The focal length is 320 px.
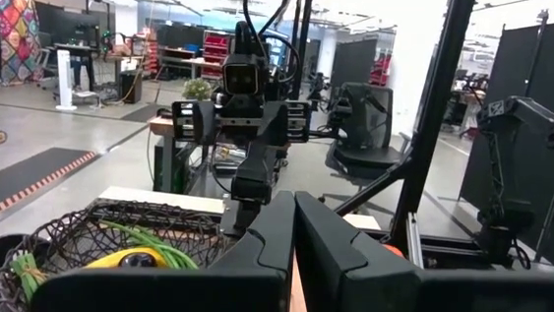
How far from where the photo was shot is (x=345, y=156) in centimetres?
249.6

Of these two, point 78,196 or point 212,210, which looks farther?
point 78,196

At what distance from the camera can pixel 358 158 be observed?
245.3 cm

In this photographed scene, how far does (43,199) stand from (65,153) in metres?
1.045

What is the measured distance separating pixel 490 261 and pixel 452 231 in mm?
2173

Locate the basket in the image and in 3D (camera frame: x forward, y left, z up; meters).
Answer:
(100, 241), at (0.595, 0.334, -0.162)

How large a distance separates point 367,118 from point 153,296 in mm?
2685

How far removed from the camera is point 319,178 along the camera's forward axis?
350.9 centimetres

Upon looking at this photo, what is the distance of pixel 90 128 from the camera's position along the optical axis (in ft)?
13.373

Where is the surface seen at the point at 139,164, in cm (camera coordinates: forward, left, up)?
(319.9, 140.0, -8.9)

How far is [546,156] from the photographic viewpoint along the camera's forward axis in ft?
7.671

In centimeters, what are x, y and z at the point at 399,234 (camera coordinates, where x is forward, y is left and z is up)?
(74.5, -28.3, -18.2)

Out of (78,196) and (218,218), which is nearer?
(218,218)

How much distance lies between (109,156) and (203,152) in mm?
1249

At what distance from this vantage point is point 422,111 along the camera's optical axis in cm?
67.0

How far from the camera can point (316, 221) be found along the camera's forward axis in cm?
8.1

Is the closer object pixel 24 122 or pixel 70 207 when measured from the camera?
pixel 70 207

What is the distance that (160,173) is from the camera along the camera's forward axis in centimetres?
205.0
